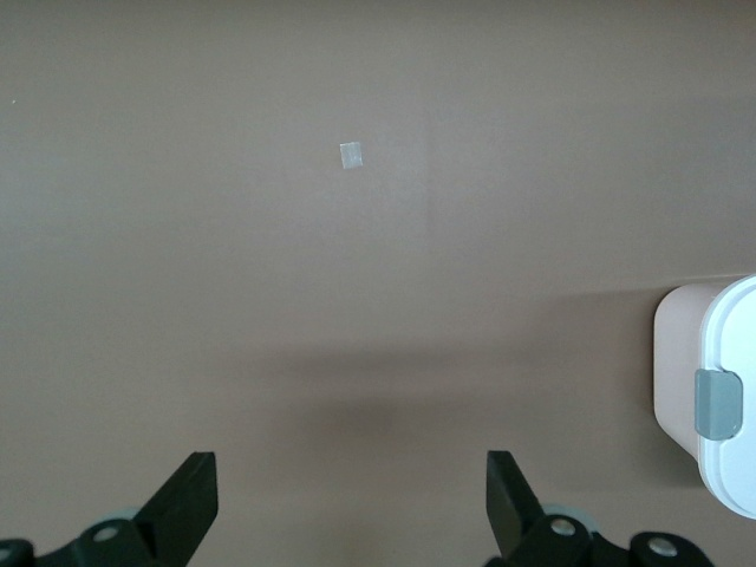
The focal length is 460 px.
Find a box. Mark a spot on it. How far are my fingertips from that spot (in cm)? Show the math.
Where the fingertips would meet: at (352, 461), depth ≈ 16.4 cm
Box: at (679, 367), depth ≈ 49.7 cm
Ahead = object depth - fingertip depth = 49.7 - 16.4 = 33.3 cm
Right of the fingertips ≈ 33.7 cm
Down from the fingertips ≈ 2.5 cm
Straight-line distance = √(ahead² + right² + down²) = √(33.3² + 33.7² + 2.5²) = 47.4 cm
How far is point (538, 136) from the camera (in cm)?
54.6
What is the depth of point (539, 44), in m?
0.535
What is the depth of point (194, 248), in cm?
57.1
